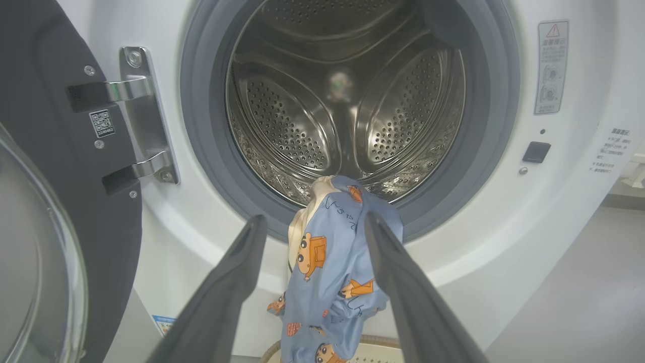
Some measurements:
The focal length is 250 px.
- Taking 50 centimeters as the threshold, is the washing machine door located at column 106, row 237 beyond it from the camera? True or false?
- False.
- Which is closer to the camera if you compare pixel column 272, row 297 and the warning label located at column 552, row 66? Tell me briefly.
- Should be the warning label located at column 552, row 66.
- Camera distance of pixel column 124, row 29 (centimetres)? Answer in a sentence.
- That's 22.2 centimeters.
